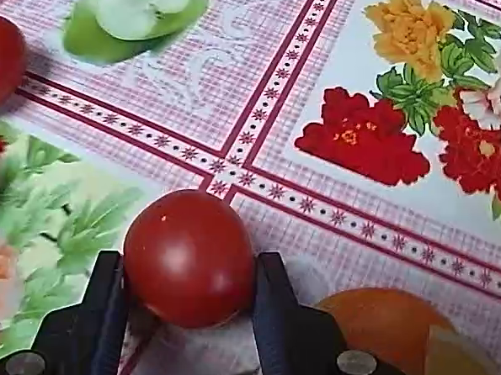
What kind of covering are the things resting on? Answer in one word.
Tablecloth
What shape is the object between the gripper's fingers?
It is round, like a ball.
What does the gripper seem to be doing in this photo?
It seems to be grasping a red tomato.
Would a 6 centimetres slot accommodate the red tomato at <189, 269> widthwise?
Yes
